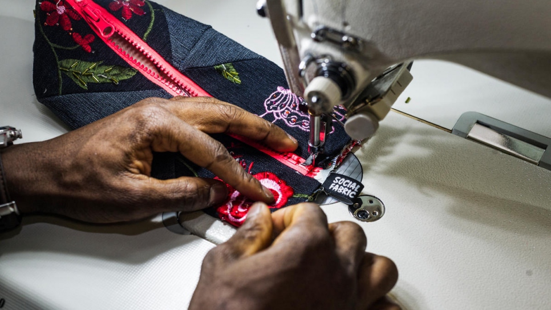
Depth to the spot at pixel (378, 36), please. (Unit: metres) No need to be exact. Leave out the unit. 0.31
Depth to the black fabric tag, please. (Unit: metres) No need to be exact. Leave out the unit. 0.37
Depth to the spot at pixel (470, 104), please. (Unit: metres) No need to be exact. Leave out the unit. 0.43
